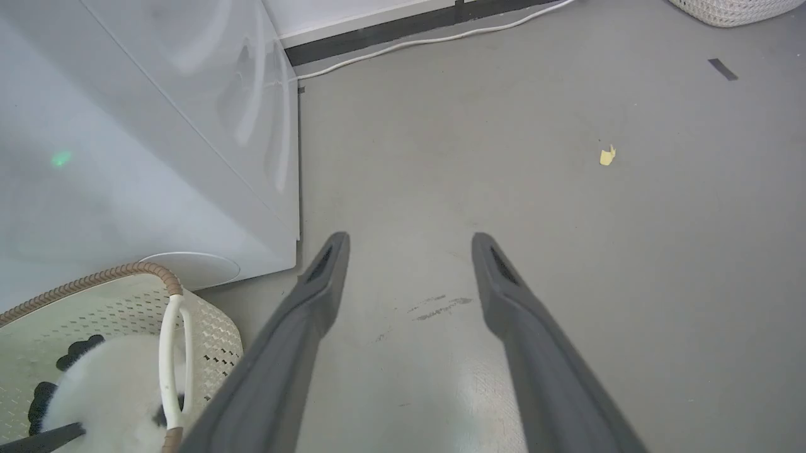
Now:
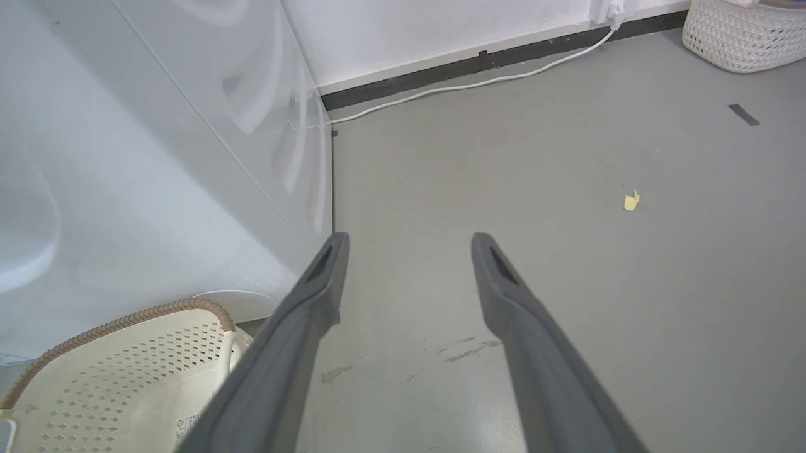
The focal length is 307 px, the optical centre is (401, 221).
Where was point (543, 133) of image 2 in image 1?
[520, 88]
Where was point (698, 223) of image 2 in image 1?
[673, 177]
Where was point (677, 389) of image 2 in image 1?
[646, 340]
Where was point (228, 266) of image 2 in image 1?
[172, 224]
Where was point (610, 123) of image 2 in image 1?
[589, 77]
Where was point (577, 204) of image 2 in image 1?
[553, 161]
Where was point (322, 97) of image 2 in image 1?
[286, 50]
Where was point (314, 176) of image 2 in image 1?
[274, 132]
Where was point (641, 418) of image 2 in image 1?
[610, 370]
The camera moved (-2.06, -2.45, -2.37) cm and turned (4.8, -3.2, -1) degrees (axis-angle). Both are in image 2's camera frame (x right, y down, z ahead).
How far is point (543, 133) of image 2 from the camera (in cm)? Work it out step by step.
In image 1: (520, 88)
Lens distortion: small
Without the rotation = (520, 88) rotated by (-4.8, 3.2, 1) degrees = (538, 117)
Disparity in y = 117 - 133 = -16 px
Pixels from centre = 117 - 221 = -104 px
Depth = (focal length * move down - pixels from centre * move ahead) / disparity = (307 * (-2.45) - (-104) * (-2.37)) / (-16) = (-752.15 - 246.48) / (-16) = -998.63 / (-16) = 62.4 cm
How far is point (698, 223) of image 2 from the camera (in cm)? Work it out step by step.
In image 1: (673, 177)
Lens distortion: too large to triangulate
Depth: about 45.4 cm
